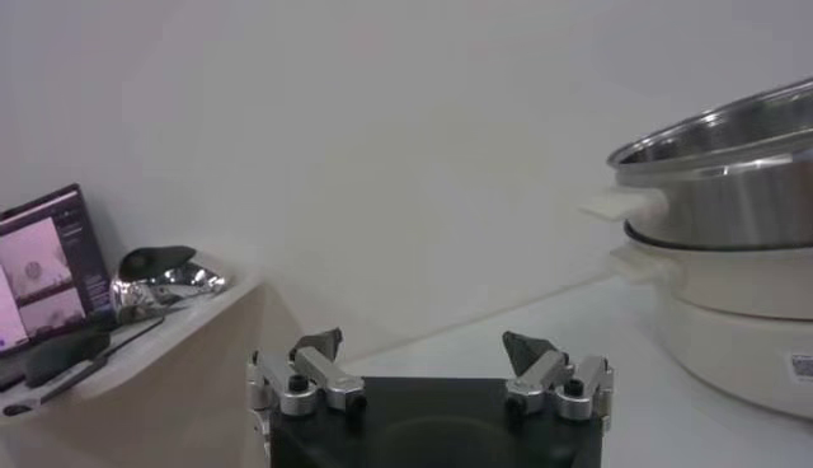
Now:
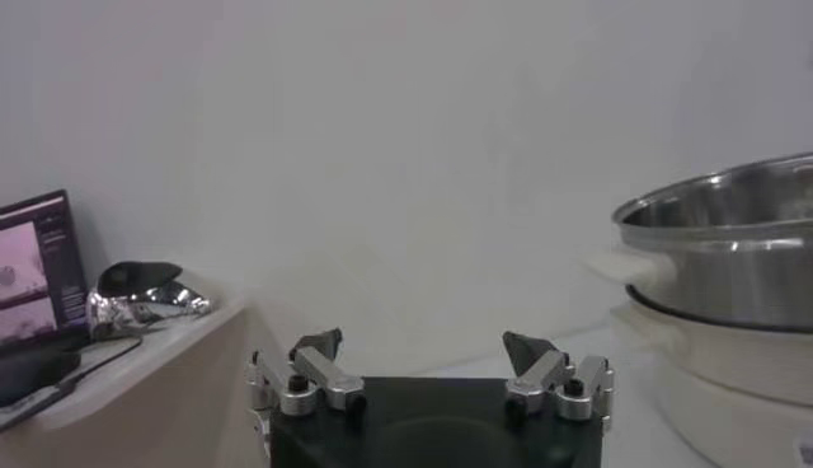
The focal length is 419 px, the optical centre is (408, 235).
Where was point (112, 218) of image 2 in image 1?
[125, 207]
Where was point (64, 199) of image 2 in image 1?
[77, 192]
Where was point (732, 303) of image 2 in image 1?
[722, 227]
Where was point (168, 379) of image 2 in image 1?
[194, 358]
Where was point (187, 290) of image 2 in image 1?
[203, 270]
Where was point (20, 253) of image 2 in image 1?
[43, 248]
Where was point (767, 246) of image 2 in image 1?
[757, 165]
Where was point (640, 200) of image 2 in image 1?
[636, 143]
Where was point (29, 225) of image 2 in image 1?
[48, 221]
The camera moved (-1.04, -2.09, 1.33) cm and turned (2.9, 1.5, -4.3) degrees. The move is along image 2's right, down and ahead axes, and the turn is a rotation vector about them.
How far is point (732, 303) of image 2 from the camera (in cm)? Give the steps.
In image 1: (722, 227)
Lens distortion: small
Corrected for the turn = (722, 227) rotated by (-2.9, -1.5, 4.3) degrees = (705, 271)
Shift in y = 271 - 303 = -32 px
Pixels from centre = 271 - 235 = 36 px
Depth = (focal length * move down - pixels from centre * move ahead) / shift = (419 * (-2.09) - 36 * 1.33) / (-32) = (-875.71 - 47.88) / (-32) = -923.59 / (-32) = 28.9 cm
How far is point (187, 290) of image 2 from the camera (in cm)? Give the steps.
In image 1: (203, 270)
Lens distortion: small
Corrected for the turn = (203, 270) rotated by (-2.9, -1.5, 4.3) degrees = (185, 276)
Shift in y = 276 - 290 = -14 px
Pixels from centre = 276 - 235 = 41 px
Depth = (focal length * move down - pixels from centre * move ahead) / shift = (419 * (-2.09) - 41 * 1.33) / (-14) = (-875.71 - 54.53) / (-14) = -930.24 / (-14) = 66.4 cm
